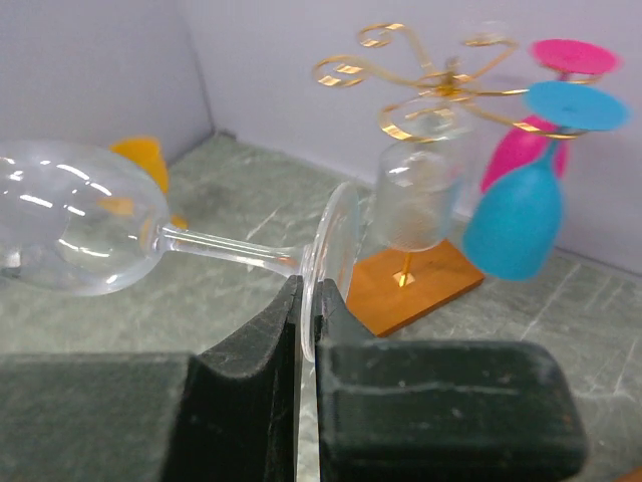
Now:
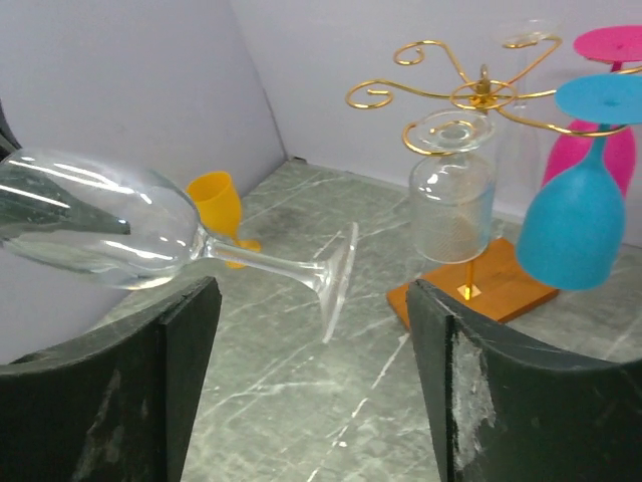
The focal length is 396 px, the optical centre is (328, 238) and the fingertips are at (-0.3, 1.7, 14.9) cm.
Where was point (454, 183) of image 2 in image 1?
[423, 171]
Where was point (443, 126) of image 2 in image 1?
[419, 112]
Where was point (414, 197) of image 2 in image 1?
[383, 182]
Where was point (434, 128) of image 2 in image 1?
[410, 113]
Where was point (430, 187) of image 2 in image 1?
[399, 173]
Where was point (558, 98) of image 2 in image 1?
[527, 98]
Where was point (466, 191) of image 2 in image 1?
[434, 180]
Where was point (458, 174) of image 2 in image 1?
[427, 163]
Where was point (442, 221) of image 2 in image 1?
[407, 208]
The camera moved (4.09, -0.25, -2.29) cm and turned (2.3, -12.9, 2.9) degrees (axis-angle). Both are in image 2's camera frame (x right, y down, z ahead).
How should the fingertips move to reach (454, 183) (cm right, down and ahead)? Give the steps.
Same point in image 1: (423, 171)
Lens distortion: small
Corrected for the turn = (423, 171) rotated by (-2.3, 12.9, -2.9) degrees = (520, 175)
Shift in x = 520 - 454 = 66 px
Pixels from centre = 520 - 328 = 192 px
Depth = (focal length · move right - pixels from centre · move ahead) / shift = (396 · 4.09 - 192 · (-2.29)) / 66 = (1619.64 - (-439.68)) / 66 = 2059.32 / 66 = 31.2 cm
Right of the camera = (x - centre x) · depth / focal length = (454 - 328) · 31.2 / 396 = 9.9 cm
Down from the camera = (y - centre y) · depth / focal length = (183 - 238) · 31.2 / 396 = -4.3 cm
Offset = (right, down, depth) - fingertips = (9.9, -4.3, 31.2) - (-0.3, 1.7, 14.9) = (10.2, -6.0, 16.3) cm
Would the fingertips close on that exact spot? no
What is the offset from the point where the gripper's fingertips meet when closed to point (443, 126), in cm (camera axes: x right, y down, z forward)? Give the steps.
Same point in image 1: (419, 112)
Lens distortion: small
Corrected for the turn = (419, 112) rotated by (-2.3, 12.9, -2.9) degrees = (511, 113)
Shift in x = 511 - 443 = 68 px
Pixels from centre = 511 - 328 = 183 px
Depth = (focal length · move right - pixels from centre · move ahead) / shift = (396 · 4.09 - 183 · (-2.29)) / 68 = (1619.64 - (-419.07)) / 68 = 2038.71 / 68 = 30.0 cm
Right of the camera = (x - centre x) · depth / focal length = (443 - 328) · 30.0 / 396 = 8.7 cm
Down from the camera = (y - centre y) · depth / focal length = (126 - 238) · 30.0 / 396 = -8.5 cm
Offset = (right, down, depth) - fingertips = (8.7, -8.5, 30.0) - (-0.3, 1.7, 14.9) = (9.0, -10.2, 15.1) cm
Would the fingertips close on that exact spot? no
